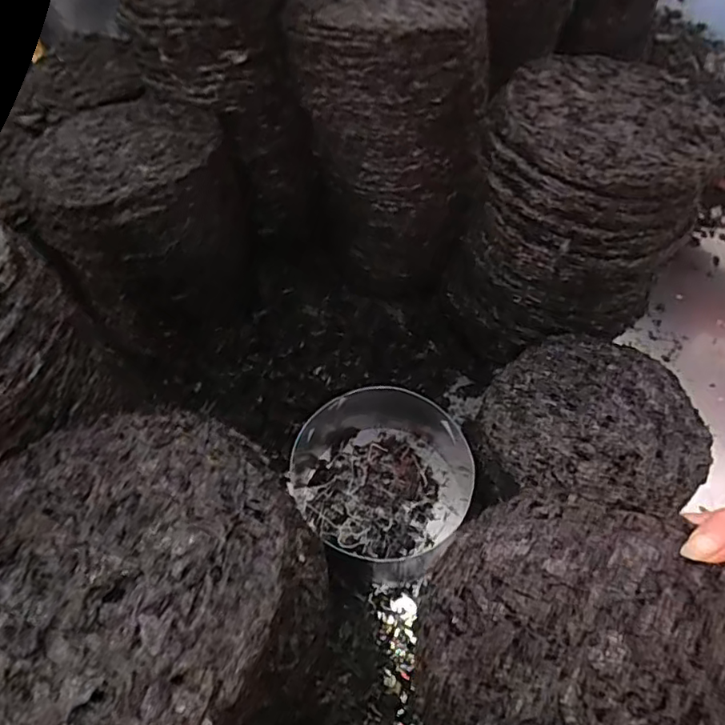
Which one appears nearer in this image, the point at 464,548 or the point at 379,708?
the point at 464,548

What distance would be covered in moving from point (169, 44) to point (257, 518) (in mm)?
499

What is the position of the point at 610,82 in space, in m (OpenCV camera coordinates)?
(0.239, -0.268, 0.544)

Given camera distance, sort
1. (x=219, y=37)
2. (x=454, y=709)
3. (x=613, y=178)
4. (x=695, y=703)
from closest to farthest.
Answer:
(x=695, y=703), (x=454, y=709), (x=613, y=178), (x=219, y=37)

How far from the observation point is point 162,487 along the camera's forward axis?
1.139 feet

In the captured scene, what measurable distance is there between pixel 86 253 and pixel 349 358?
0.311 m

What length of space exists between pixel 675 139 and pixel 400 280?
362 millimetres

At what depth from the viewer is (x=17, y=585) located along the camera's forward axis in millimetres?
313

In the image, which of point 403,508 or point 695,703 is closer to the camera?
point 695,703

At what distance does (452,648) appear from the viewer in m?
0.336

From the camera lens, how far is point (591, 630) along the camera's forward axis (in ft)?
1.024

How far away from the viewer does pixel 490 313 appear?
25.35 inches

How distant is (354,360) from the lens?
2.309 ft

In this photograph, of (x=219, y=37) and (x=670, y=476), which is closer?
(x=670, y=476)

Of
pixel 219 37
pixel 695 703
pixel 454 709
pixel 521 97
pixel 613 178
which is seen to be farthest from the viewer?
pixel 219 37

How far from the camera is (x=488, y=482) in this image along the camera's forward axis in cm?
56.8

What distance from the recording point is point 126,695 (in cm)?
28.0

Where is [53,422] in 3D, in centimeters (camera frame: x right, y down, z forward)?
(-22.1, 4.3, 40.4)

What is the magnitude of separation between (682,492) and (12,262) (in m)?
0.562

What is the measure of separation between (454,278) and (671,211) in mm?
257

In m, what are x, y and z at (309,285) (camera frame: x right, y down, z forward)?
(-0.077, -0.112, 0.822)

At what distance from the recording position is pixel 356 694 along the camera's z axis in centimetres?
49.9

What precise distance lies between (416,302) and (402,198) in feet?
0.563
